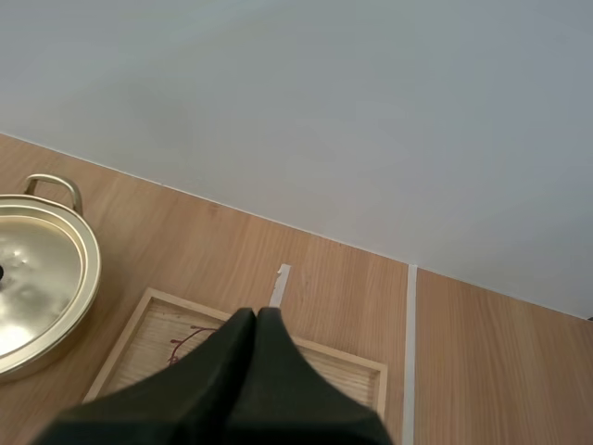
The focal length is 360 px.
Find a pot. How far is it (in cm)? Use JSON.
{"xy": [50, 255], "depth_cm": 31.6}
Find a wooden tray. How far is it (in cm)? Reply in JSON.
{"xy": [168, 324], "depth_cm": 36.3}
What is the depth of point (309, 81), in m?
0.313
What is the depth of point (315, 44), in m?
0.287
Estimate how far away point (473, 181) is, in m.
0.357
